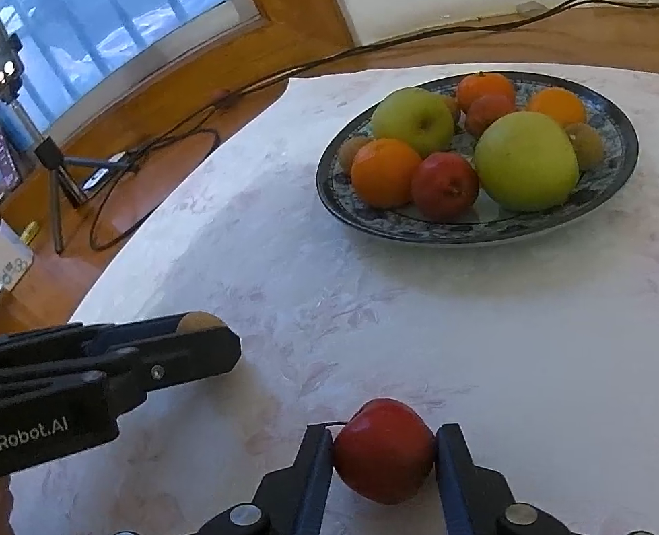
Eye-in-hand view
Less than 300 mm from the camera: is that where the point at (430, 386) is? Write 1 for yes and 0 for no. -> 1
Estimate, in the real 3D scene, the distance from the point at (40, 347) to the point at (609, 251). -> 245 mm
Work out how far the point at (609, 251) is from the camera's viewpoint. -> 144 mm
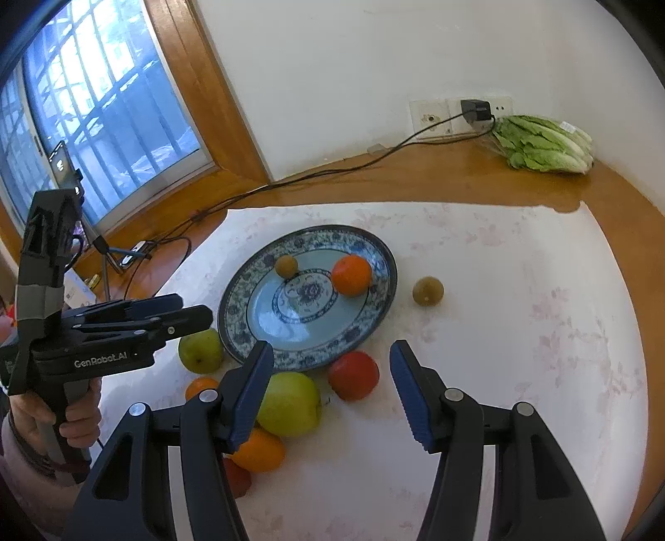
Less than 500 mm from the camera: is that where the point at (322, 251) is? Write 1 for yes and 0 for no. -> 1
Estimate, in the real 3D scene, the distance from the point at (250, 438) to the point at (290, 361). -> 70 mm
Work out how far the point at (250, 438) is from the camera's viewpoint. -> 132 mm
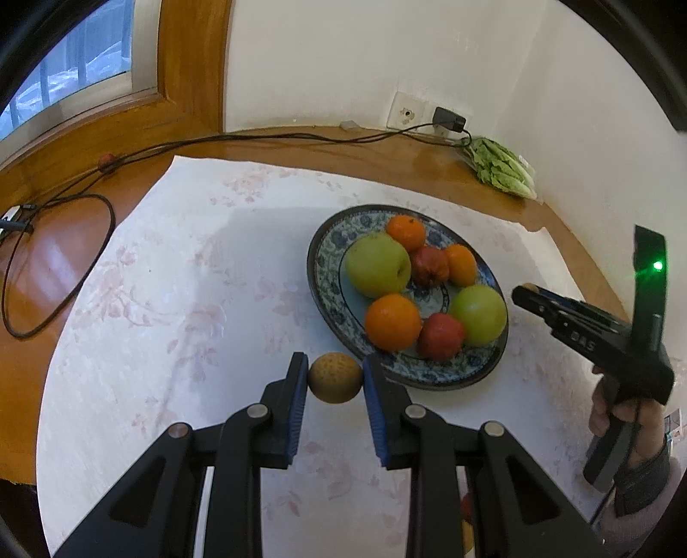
Less than 57 mm from the camera: is that where the point at (313, 439) is? Write 1 for yes and 0 for no. -> 0
Estimate, in the real 3D scene, the distance from the point at (168, 277) to the point at (262, 412). -> 146 mm
Work out how far the point at (274, 306) is from the camera's viewpoint. -> 174 mm
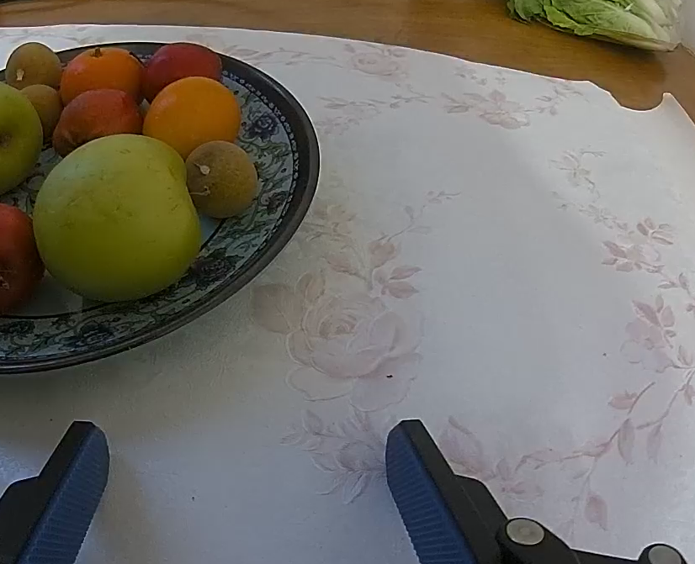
Less than 300 mm from the camera: is that where the point at (664, 382) is? Write 1 for yes and 0 for no. -> 1
Estimate, in the real 3D scene, the distance from the point at (339, 344) to the point at (293, 451). -> 35 mm
Work out how far the point at (676, 110) is from the camera's viewpoint. -> 284 mm
